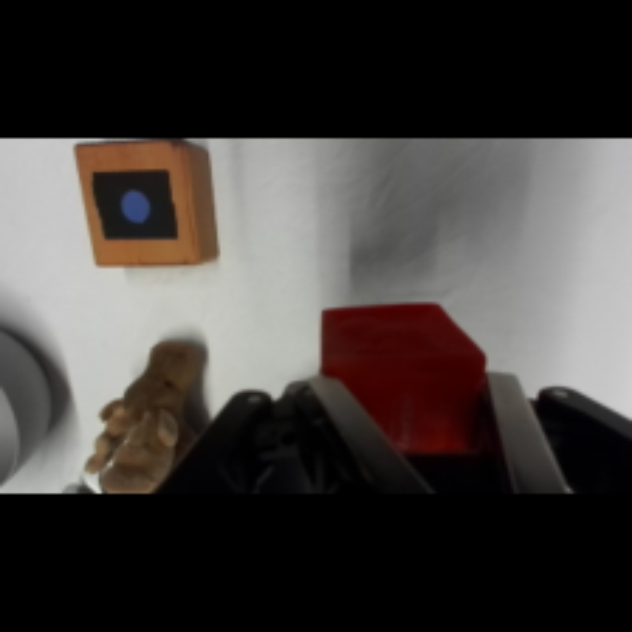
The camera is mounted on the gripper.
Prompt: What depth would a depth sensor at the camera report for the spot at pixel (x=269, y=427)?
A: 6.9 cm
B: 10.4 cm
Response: B

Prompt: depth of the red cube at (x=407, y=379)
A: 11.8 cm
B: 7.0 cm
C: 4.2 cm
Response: A

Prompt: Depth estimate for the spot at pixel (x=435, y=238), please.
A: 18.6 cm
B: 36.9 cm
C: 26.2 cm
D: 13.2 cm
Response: C

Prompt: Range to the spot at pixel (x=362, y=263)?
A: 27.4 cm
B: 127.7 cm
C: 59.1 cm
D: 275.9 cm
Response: A

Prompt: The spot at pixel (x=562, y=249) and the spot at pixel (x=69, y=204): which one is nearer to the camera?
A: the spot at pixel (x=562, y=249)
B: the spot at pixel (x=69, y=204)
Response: A

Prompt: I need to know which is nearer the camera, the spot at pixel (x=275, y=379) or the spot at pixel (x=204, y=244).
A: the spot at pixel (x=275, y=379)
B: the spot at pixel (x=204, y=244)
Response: B

